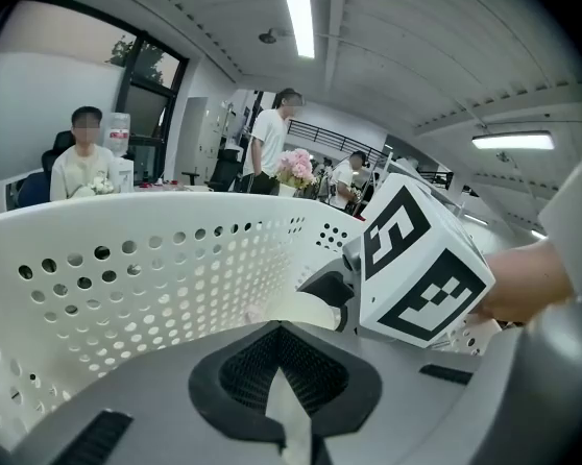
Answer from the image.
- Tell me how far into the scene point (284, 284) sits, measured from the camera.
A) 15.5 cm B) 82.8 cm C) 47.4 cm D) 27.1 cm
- D
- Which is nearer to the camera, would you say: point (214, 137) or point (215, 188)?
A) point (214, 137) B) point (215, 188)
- B
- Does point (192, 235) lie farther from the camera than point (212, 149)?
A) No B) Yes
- A
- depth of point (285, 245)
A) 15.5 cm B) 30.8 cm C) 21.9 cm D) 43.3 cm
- C
